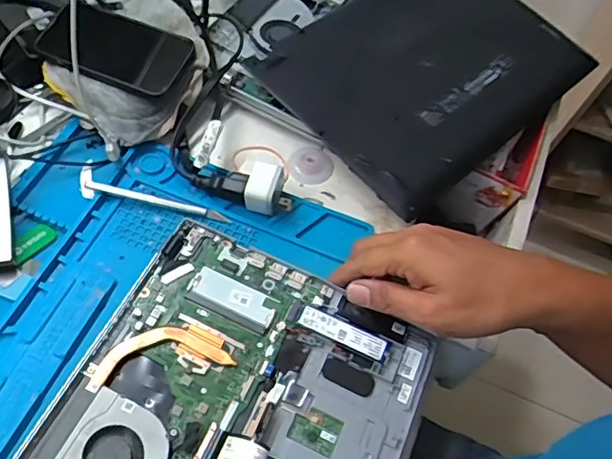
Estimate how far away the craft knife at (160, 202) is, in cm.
50.4
